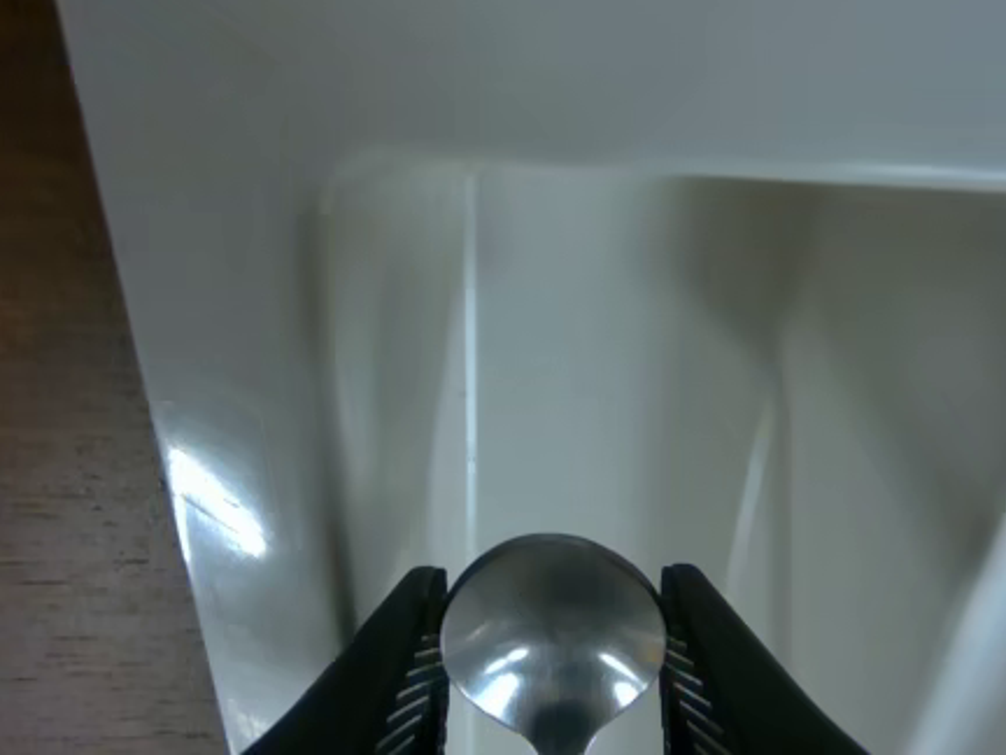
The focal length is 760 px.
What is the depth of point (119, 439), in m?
0.14
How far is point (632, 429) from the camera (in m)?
0.13
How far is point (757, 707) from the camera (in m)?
0.06
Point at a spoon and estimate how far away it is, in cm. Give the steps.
Position in the image: (550, 630)
Edges: (478, 561), (627, 705)
Apparent size = √((627 − 478)² + (705 − 561)²) = 207 px
Actual size ≈ 2.3 cm
Distance = focal length × actual size ÷ apparent size = 760 × 2.3 ÷ 207 = 8.4 cm
